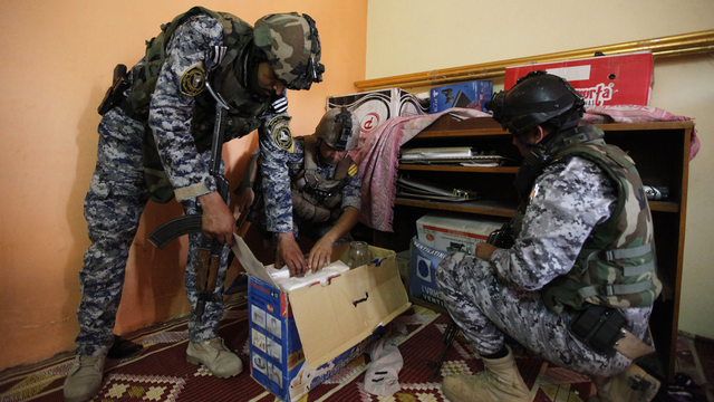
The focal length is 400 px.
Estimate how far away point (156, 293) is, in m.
1.844
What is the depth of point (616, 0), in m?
1.961
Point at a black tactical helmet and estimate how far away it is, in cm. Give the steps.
Position in the image: (537, 103)
Endpoints: (485, 107), (584, 99)
Apparent size = sqrt((584 - 485)^2 + (107 - 99)^2) = 99 px
Real size ≈ 30.5 cm
Distance from the camera = focal length * real size / apparent size = 400 * 30.5 / 99 = 123.2 cm
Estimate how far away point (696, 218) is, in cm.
182.4
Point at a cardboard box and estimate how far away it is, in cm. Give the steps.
Position in the image: (600, 77)
Endpoints: (505, 73), (653, 80)
Apparent size = sqrt((653 - 505)^2 + (80 - 73)^2) = 148 px
Real size ≈ 63.7 cm
Distance from the camera = focal length * real size / apparent size = 400 * 63.7 / 148 = 172.2 cm
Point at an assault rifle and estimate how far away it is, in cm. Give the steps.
Position in the image: (195, 219)
Endpoints: (198, 315), (218, 94)
Apparent size = sqrt((218 - 198)^2 + (315 - 94)^2) = 222 px
Real size ≈ 74.9 cm
Distance from the camera = focal length * real size / apparent size = 400 * 74.9 / 222 = 135.0 cm
